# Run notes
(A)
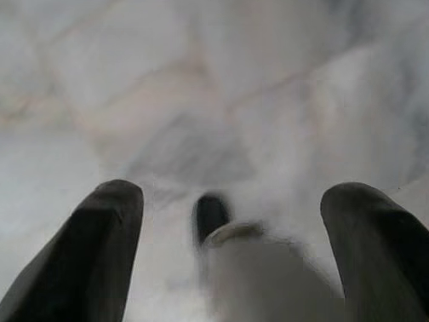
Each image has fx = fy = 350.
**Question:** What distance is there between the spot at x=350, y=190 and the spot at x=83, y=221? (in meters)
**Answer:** 0.070

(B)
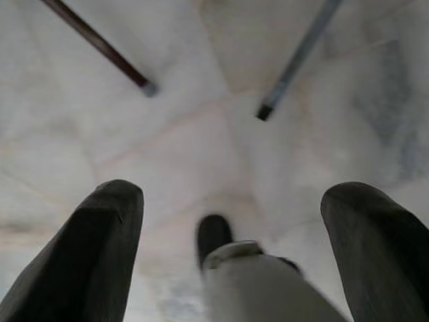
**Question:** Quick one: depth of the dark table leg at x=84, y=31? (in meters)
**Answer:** 0.524

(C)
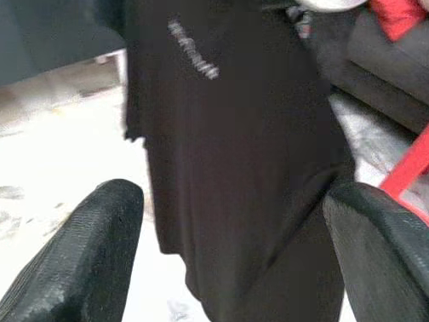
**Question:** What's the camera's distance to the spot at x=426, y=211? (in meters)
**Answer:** 1.148

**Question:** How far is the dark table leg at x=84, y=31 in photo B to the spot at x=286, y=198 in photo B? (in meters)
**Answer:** 0.445

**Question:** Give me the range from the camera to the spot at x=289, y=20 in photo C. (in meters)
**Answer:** 0.226

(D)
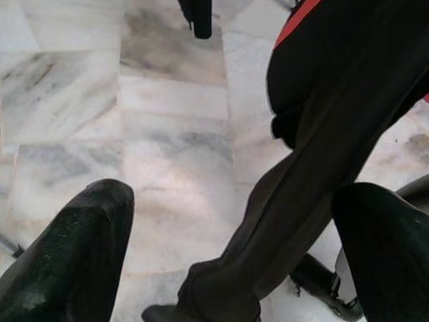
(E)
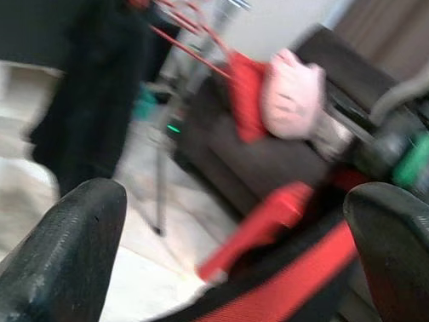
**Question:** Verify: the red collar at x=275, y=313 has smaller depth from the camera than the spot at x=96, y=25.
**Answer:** Yes.

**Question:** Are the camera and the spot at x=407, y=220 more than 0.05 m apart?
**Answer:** Yes.

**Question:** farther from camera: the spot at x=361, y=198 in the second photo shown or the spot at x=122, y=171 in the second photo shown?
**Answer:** spot at x=122, y=171 in the second photo shown

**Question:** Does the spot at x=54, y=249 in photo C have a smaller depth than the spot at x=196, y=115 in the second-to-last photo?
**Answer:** Yes.

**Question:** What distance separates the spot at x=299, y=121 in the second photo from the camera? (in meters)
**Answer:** 0.655

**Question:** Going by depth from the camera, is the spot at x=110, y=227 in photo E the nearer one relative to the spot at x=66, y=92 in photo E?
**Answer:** Yes.

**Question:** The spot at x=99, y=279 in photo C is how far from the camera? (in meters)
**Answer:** 0.063

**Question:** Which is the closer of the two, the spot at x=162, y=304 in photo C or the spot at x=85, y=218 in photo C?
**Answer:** spot at x=85, y=218 in photo C

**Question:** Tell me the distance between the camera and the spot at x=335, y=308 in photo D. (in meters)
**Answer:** 0.696

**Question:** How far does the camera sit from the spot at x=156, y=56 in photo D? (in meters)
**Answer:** 1.050

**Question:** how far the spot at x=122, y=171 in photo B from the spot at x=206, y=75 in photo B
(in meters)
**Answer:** 0.235

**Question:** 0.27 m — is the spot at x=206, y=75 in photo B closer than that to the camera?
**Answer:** No.

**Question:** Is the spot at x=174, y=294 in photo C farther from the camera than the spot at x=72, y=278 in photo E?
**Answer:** Yes.

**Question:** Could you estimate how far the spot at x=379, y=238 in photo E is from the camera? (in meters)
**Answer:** 0.083

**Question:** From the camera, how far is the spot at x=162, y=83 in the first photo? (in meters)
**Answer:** 0.645

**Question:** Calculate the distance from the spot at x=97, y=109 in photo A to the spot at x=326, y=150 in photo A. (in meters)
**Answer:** 0.435

